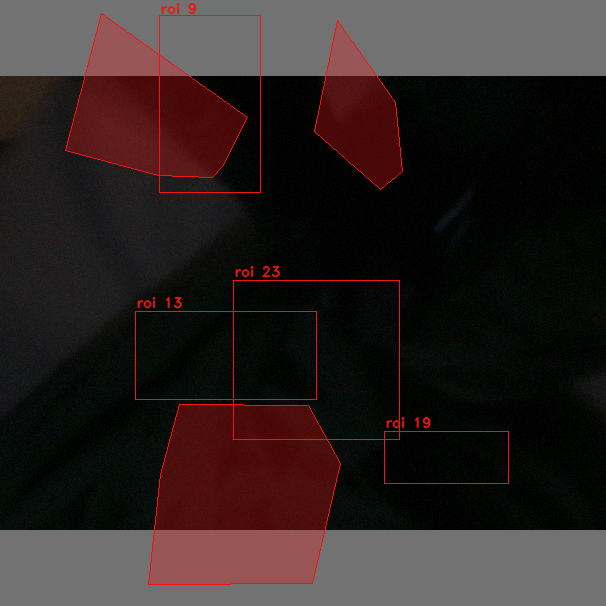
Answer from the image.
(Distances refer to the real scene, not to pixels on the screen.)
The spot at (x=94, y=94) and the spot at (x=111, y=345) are 3.7 inches apart.
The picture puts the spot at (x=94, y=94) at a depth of 7.7 inches.
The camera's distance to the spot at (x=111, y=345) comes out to 8.3 inches.
